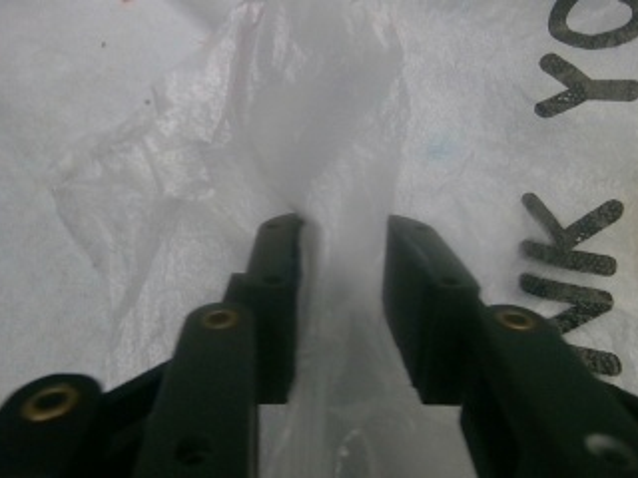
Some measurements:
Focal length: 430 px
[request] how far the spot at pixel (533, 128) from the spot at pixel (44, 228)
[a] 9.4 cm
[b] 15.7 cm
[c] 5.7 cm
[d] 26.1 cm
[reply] b
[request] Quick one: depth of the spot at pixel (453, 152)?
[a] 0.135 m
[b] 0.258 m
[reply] a
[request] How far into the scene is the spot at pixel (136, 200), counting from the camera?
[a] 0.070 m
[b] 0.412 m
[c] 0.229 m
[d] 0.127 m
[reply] d
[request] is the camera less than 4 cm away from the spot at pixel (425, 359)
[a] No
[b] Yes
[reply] a
